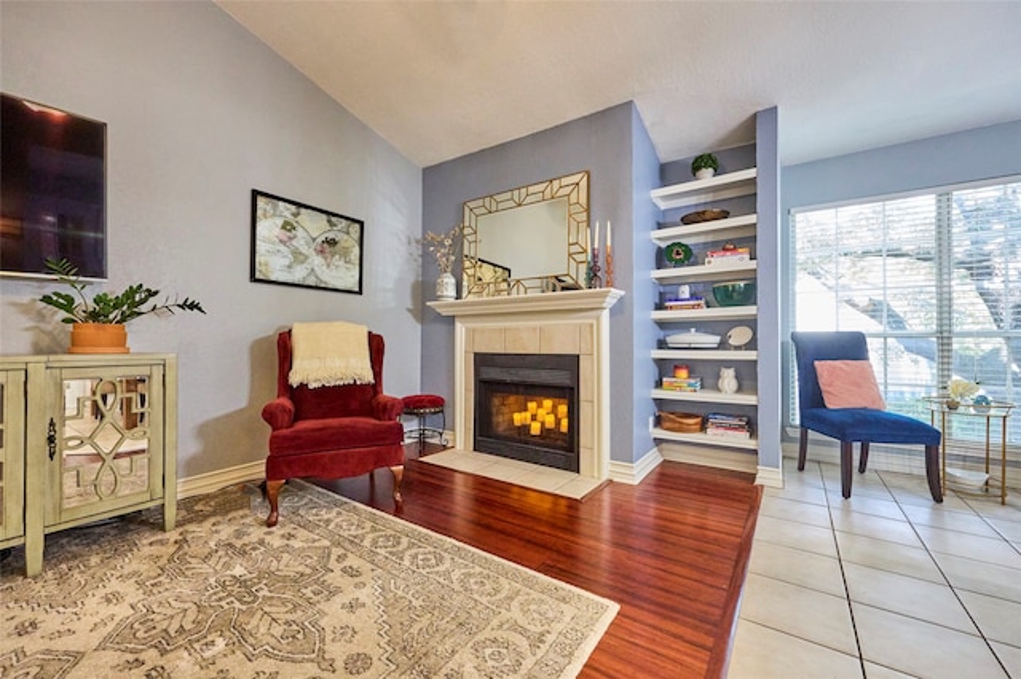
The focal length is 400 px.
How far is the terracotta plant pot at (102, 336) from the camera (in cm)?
185.4
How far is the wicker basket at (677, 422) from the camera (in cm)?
304.5
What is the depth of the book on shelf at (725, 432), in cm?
287.9
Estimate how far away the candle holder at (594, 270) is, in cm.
282.2
